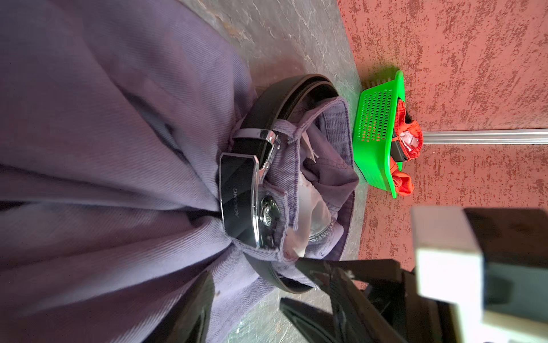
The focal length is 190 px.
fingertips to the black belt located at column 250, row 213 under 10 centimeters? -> Yes.
